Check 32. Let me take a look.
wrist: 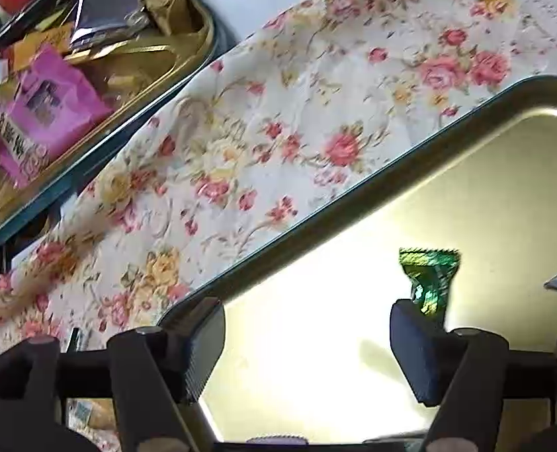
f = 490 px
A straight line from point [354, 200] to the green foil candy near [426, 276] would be 0.060 m long.
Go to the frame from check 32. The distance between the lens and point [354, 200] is 0.277 m.
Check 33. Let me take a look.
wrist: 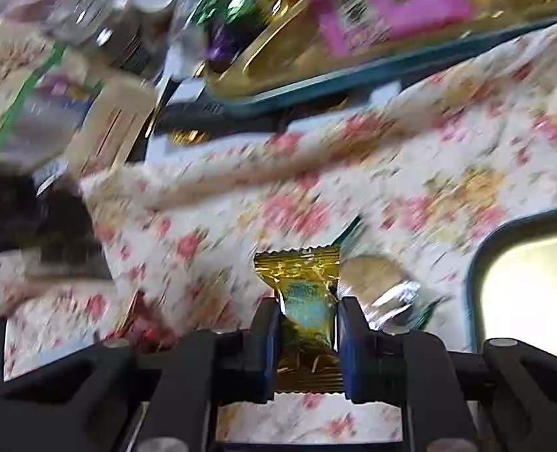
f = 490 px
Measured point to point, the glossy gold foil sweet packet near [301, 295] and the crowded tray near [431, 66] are 0.244 m apart.
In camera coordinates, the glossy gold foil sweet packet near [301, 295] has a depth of 0.136 m.
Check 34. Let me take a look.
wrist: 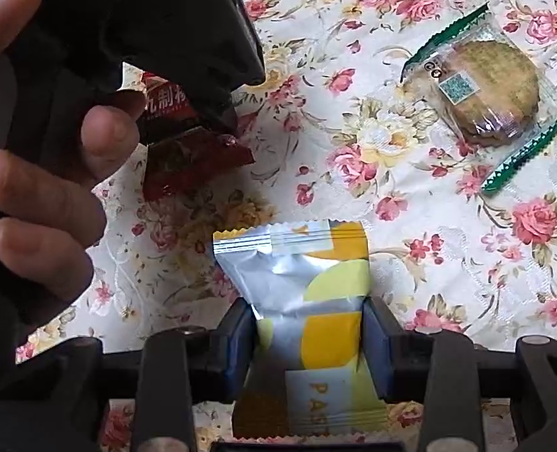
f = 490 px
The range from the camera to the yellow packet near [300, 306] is 0.132 m.
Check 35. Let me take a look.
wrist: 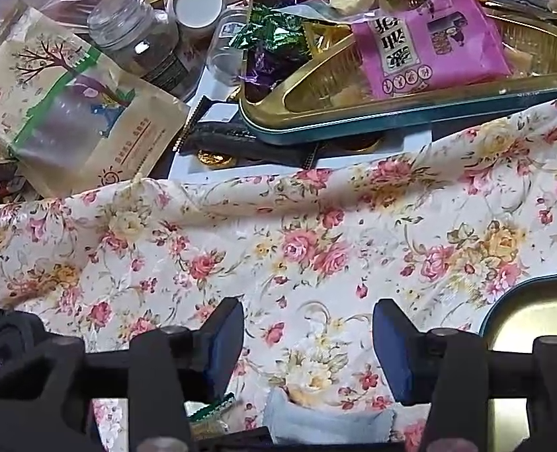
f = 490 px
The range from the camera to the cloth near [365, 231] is 0.344 m.
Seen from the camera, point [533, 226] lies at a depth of 0.291 m.
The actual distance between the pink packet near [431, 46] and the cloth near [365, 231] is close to 0.140 m.
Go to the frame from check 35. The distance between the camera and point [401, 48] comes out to 0.323 m.
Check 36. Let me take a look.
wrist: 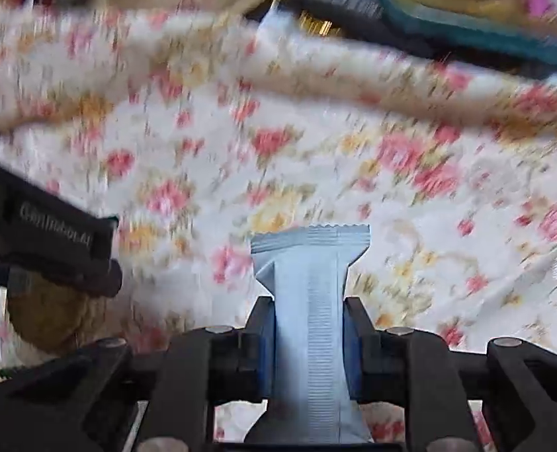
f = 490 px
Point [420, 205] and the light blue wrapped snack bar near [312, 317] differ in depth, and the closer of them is the light blue wrapped snack bar near [312, 317].
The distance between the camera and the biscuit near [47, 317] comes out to 0.205 m.
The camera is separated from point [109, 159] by 0.337 m.
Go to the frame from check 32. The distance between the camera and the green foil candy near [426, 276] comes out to 0.257 m.
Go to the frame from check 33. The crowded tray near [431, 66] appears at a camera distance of 0.318 m.
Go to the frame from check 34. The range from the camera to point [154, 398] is 0.072 m.
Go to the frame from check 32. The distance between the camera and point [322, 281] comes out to 0.286 m.
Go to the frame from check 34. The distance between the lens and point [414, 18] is 0.253 m.
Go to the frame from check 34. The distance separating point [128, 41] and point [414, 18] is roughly 0.172 m.
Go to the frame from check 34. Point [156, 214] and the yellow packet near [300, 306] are 0.159 m apart.
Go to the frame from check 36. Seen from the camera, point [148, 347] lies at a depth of 0.265 m.
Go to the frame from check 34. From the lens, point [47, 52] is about 0.120 m away.
